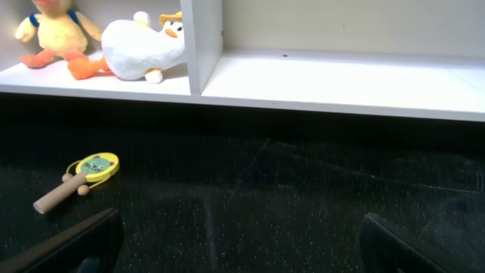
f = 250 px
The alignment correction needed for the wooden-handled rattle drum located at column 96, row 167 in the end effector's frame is 18.9 cm left and 10.9 cm down.
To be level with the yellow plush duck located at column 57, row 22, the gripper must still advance 33.5 cm.
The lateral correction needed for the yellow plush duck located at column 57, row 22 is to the left.
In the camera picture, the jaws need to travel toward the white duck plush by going up.
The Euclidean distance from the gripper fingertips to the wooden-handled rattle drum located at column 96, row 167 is 28.5 cm.
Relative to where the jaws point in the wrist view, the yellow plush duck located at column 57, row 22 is 5.2 cm up.
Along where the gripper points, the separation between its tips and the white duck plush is 24.7 cm.
